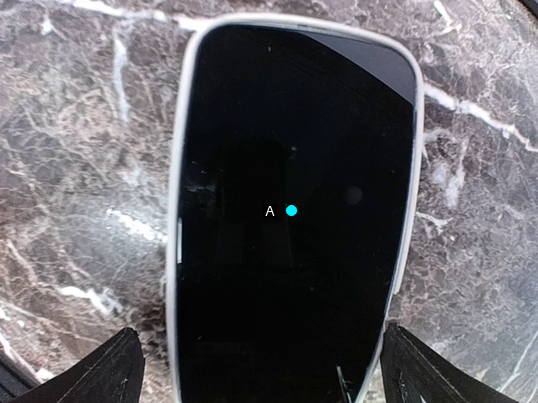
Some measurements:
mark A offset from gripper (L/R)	0.9 centimetres to the right.
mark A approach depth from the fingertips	1.9 centimetres.
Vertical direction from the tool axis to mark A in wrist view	Up.
